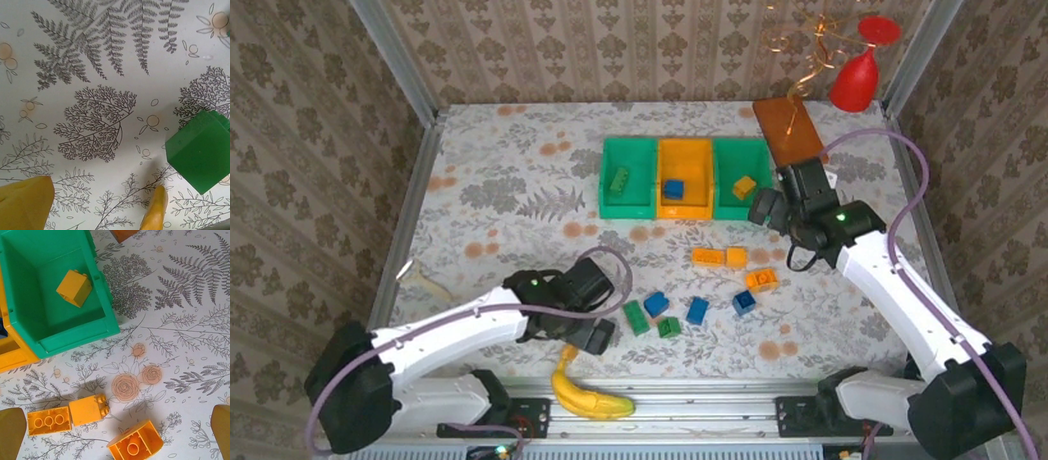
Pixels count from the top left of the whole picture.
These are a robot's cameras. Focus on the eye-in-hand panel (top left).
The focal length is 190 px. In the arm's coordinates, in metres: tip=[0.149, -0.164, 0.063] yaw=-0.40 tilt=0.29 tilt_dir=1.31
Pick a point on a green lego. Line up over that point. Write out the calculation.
Green lego: at (207, 151)
Going straight down, the gripper lands at: (148, 149)
Offset right in the picture ≈ 0.036 m
Offset up in the picture ≈ 0.009 m
Picture right, in the arm's axes = (cos(yaw), sin(yaw)) = (cos(-0.40), sin(-0.40)) = (0.921, -0.389)
Picture up, in the arm's axes = (-sin(yaw), cos(yaw)) = (0.389, 0.921)
Move = offset right · picture right + offset up · picture up = 0.036 · (0.921, -0.389) + 0.009 · (0.389, 0.921) = (0.037, -0.006) m
New position = tip + move = (0.149, -0.164) + (0.037, -0.006) = (0.186, -0.170) m
Length of the move = √(0.037² + (-0.006)²) = 0.037 m
Lined up before the move (within 0.02 m)? 0.037 ≥ 0.02, so no
